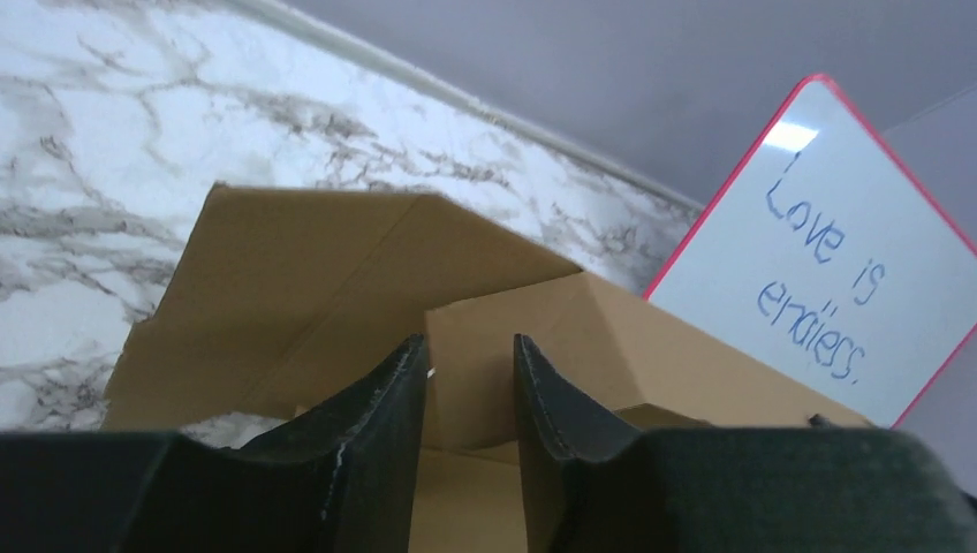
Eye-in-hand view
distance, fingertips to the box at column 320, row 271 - 4.9 cm
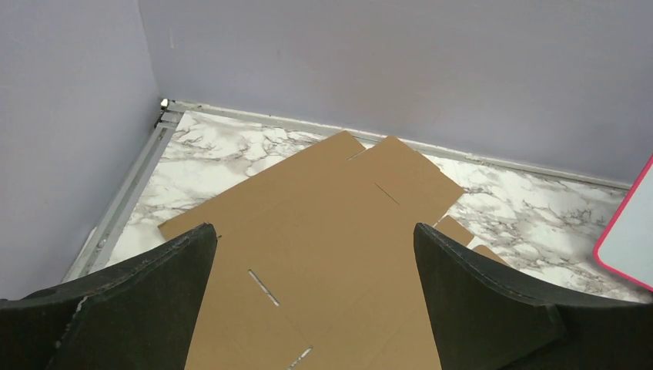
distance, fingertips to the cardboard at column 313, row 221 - 35.0 cm
